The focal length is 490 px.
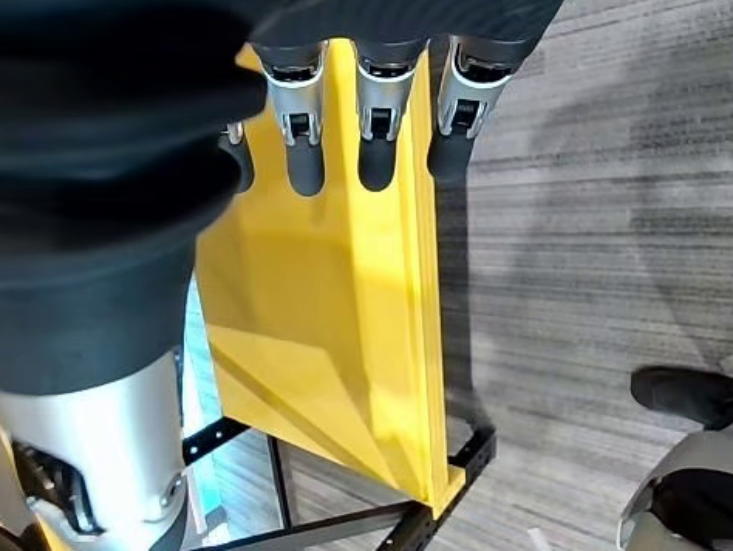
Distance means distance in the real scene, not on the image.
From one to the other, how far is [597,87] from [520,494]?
0.588 m

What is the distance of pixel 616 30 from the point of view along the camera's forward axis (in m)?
0.539

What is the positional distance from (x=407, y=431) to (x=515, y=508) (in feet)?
0.979

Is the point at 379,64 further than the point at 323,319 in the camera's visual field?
No

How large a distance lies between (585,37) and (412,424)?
49.4cm

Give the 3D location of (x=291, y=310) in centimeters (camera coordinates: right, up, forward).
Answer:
(-10.5, -4.8, 67.9)

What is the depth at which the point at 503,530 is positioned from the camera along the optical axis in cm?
80.3

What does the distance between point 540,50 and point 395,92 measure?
52.8cm

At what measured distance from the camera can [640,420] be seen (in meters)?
0.633

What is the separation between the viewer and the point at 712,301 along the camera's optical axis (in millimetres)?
558

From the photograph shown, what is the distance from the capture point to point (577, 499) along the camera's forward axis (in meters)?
0.711

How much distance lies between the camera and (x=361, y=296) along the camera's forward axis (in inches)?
23.27

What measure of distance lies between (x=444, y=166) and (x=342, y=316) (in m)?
0.459

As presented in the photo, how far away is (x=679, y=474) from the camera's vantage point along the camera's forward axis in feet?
1.035

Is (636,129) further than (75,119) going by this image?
Yes

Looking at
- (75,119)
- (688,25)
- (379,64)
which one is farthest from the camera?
(688,25)

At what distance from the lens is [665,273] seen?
57.6 centimetres

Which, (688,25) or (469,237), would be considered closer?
(688,25)

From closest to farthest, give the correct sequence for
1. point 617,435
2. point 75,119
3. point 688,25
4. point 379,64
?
1. point 75,119
2. point 379,64
3. point 688,25
4. point 617,435

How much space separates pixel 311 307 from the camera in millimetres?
650

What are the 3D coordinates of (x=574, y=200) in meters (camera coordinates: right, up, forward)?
(0.257, 0.093, 0.610)

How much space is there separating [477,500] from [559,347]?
32.3 cm

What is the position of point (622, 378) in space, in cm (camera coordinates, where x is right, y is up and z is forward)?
(32.5, -13.0, 63.4)
